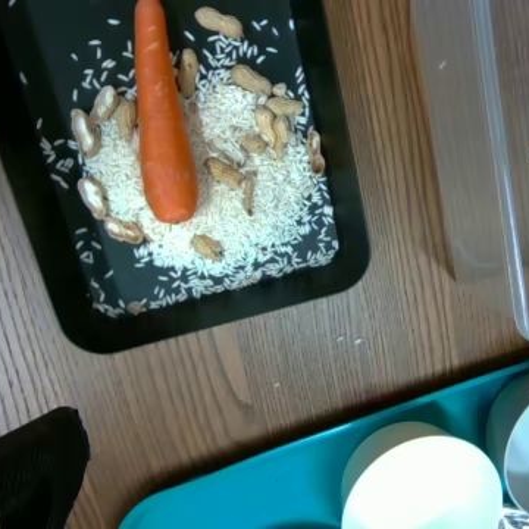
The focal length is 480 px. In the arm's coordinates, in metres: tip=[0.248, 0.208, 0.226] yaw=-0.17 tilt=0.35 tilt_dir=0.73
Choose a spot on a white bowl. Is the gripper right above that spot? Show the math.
White bowl: pixel (419, 476)
Going straight down, the gripper lands at: (234, 255)
Offset right in the image ≈ 0.126 m
Offset up in the image ≈ -0.159 m
Image right, in the arm's axes = (cos(yaw), sin(yaw)) = (cos(-0.17), sin(-0.17)) = (0.986, -0.169)
Image up, in the arm's axes = (-sin(yaw), cos(yaw)) = (0.169, 0.986)
Move = offset right * image right + offset up * image up = 0.126 * (0.986, -0.169) + (-0.159) * (0.169, 0.986) = (0.097, -0.178) m
Target = tip + move = (0.248, 0.208) + (0.097, -0.178) = (0.345, 0.030) m
Distance to move = sqrt(0.097^2 + (-0.178)^2) = 0.203 m
Lined up (within 0.02 m)? 0.203 >= 0.02, so no
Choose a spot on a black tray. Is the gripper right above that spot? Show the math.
Black tray: pixel (0, 30)
Going straight down, the gripper lands at: (234, 255)
Offset right in the image ≈ -0.129 m
Offset up in the image ≈ 0.131 m
Image right, in the arm's axes = (cos(yaw), sin(yaw)) = (cos(-0.17), sin(-0.17)) = (0.986, -0.169)
Image up, in the arm's axes = (-sin(yaw), cos(yaw)) = (0.169, 0.986)
Move = offset right * image right + offset up * image up = -0.129 * (0.986, -0.169) + 0.131 * (0.169, 0.986) = (-0.105, 0.151) m
Target = tip + move = (0.248, 0.208) + (-0.105, 0.151) = (0.143, 0.359) m
Distance to move = sqrt((-0.105)^2 + 0.151^2) = 0.184 m
Lined up (within 0.02 m)? 0.184 >= 0.02, so no
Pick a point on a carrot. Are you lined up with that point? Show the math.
Carrot: pixel (168, 163)
Going straight down, the gripper lands at: (234, 255)
Offset right in the image ≈ -0.038 m
Offset up in the image ≈ 0.057 m
Image right, in the arm's axes = (cos(yaw), sin(yaw)) = (cos(-0.17), sin(-0.17)) = (0.986, -0.169)
Image up, in the arm's axes = (-sin(yaw), cos(yaw)) = (0.169, 0.986)
Move = offset right * image right + offset up * image up = -0.038 * (0.986, -0.169) + 0.057 * (0.169, 0.986) = (-0.028, 0.063) m
Target = tip + move = (0.248, 0.208) + (-0.028, 0.063) = (0.220, 0.271) m
Distance to move = sqrt((-0.028)^2 + 0.063^2) = 0.069 m
Lined up (within 0.02 m)? 0.069 >= 0.02, so no
